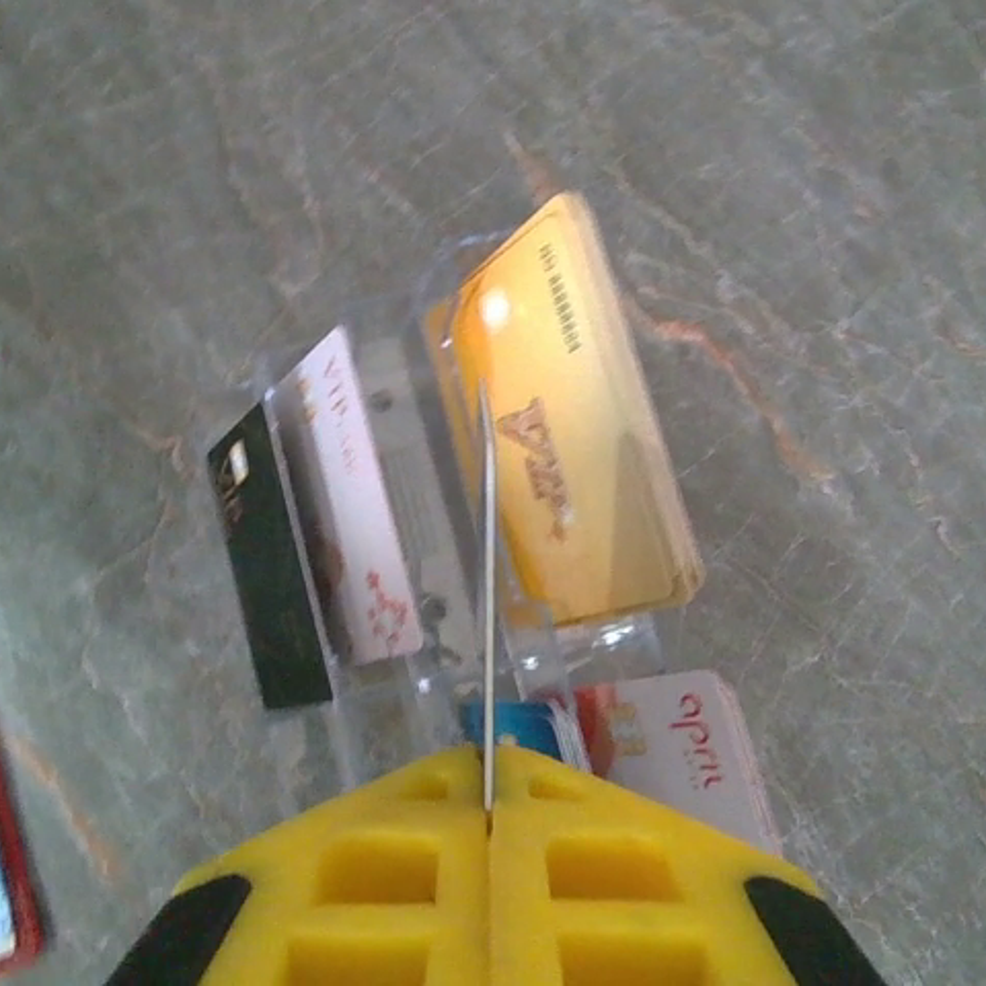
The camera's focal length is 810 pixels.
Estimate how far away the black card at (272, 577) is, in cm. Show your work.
Actual span: about 8.3 cm
Opposite edges: (237, 425), (301, 703)
Span in the image = sqrt((301 - 237)^2 + (703 - 425)^2) = 285 px
Distance = focal length * actual span / span in the image = 810 * 8.3 / 285 = 23.6 cm
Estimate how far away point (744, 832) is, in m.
0.160
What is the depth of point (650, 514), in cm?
16.3
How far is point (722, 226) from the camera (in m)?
0.308
